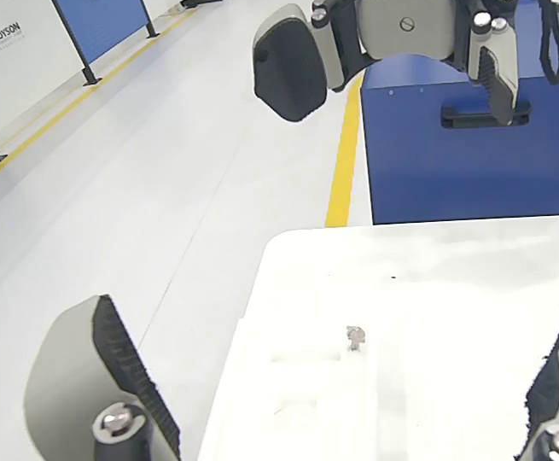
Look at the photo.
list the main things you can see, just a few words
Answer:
gripper fingers, white table, small brownish object, blue cabinet, yellow floor lines
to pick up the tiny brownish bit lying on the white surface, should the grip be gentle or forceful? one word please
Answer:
gentle
What distance separates the spot at [32, 188] from the blue cabinet @ [489, 135]? [m] Format: JSON
Answer:
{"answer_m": 2.81}
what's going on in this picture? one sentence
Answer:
a robot's grippers are over a white surface with a small brownish object on it, in a workshop-like space with a pale floor and yellow lines.
